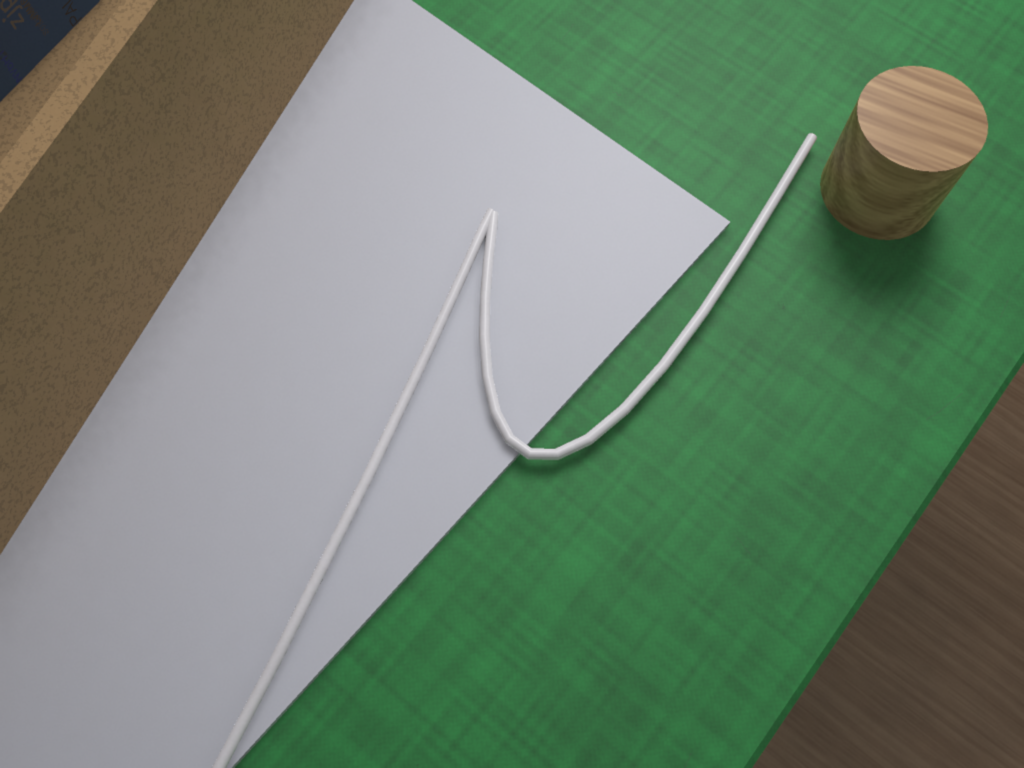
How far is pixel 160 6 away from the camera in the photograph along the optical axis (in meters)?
0.235

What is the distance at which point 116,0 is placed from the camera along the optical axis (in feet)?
1.070

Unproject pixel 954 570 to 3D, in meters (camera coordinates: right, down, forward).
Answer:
(0.427, 0.180, 0.936)

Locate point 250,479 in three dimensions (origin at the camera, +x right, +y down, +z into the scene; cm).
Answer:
(-7.1, 2.6, 26.5)

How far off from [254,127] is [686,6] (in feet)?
0.497

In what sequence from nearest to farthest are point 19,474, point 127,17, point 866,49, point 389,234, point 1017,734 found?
point 127,17, point 19,474, point 389,234, point 866,49, point 1017,734

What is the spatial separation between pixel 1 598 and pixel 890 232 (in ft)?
0.886

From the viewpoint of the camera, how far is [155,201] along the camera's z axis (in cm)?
26.4

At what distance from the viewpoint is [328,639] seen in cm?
24.8

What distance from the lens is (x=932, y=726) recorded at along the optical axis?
0.882 metres

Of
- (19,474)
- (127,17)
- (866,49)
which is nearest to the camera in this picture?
(127,17)

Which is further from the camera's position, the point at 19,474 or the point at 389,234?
the point at 389,234

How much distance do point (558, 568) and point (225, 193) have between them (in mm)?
152

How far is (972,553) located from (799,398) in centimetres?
77.6

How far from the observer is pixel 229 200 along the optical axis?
29.9cm

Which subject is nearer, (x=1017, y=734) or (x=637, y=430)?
(x=637, y=430)

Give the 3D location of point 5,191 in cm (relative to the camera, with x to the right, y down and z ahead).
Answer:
(-11.1, -4.2, 21.2)

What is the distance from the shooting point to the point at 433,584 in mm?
256

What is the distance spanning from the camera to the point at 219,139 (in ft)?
0.926

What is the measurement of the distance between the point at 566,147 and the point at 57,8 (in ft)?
0.555

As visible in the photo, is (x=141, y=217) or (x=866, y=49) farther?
(x=866, y=49)

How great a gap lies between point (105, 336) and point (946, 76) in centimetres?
24.6

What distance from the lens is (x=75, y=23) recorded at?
0.321 metres
